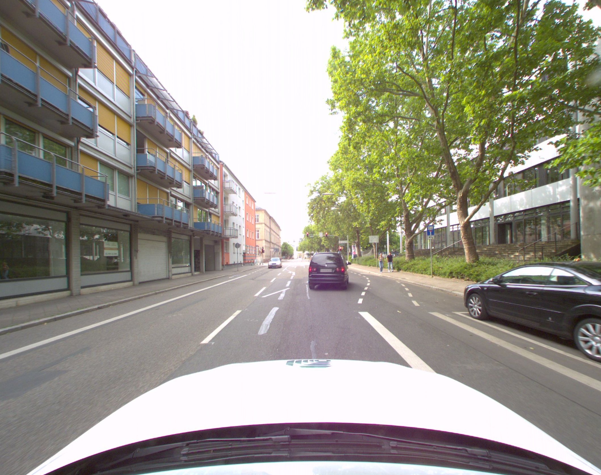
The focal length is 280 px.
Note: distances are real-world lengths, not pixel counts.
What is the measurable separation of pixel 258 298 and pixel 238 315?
3032 millimetres

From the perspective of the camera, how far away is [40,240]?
15435 mm

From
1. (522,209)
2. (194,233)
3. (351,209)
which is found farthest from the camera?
(351,209)

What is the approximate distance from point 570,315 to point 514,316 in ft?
4.47

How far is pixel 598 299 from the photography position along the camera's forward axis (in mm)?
3951

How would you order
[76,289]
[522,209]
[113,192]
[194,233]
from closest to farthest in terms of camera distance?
[76,289]
[113,192]
[194,233]
[522,209]

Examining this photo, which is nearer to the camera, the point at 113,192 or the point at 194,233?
the point at 113,192

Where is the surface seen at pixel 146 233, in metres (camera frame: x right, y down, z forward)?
(-9.23, -0.22, 16.68)

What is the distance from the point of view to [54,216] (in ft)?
34.6

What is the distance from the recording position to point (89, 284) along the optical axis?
1203 centimetres

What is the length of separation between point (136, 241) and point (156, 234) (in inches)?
97.0

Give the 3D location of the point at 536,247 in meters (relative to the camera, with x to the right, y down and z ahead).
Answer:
(14.60, 0.64, 16.79)

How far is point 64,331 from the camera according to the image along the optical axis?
20.6 ft

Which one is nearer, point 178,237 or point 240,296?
point 240,296

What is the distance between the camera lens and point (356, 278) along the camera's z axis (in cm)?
1829

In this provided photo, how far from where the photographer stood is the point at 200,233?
2359 centimetres

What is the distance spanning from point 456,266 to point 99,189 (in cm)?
1720

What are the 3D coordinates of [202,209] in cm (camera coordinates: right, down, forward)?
(-919, -251, 2619)

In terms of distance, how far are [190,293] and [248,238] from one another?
1354 inches

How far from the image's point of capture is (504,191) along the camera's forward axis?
28.9 meters

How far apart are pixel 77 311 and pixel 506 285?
11.6m

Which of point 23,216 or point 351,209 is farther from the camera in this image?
point 351,209

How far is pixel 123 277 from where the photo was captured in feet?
47.2
